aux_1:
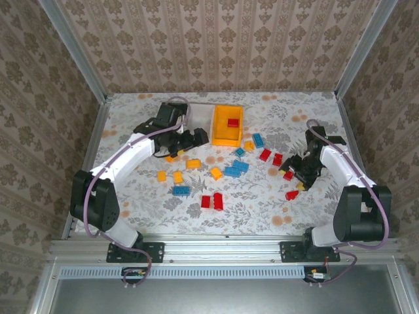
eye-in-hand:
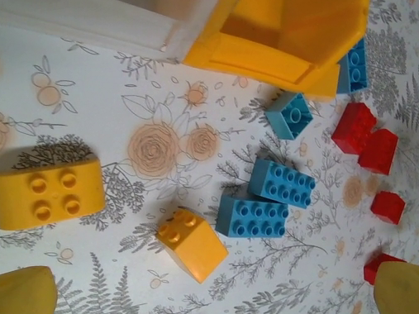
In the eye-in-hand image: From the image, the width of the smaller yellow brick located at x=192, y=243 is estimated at 3.3 centimetres.
